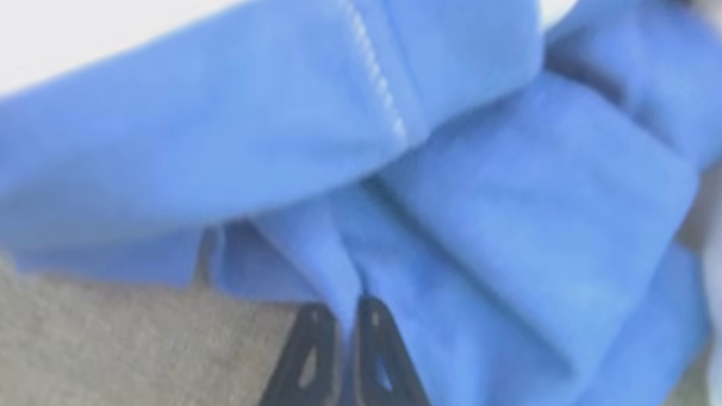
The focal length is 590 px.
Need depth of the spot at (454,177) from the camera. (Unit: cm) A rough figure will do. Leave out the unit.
10
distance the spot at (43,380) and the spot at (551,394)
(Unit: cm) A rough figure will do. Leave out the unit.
10
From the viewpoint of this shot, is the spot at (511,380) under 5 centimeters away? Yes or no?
No
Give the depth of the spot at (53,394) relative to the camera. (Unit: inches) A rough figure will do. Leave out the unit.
5
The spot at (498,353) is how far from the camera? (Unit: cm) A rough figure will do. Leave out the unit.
10
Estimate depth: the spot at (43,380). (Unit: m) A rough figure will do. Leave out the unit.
0.12
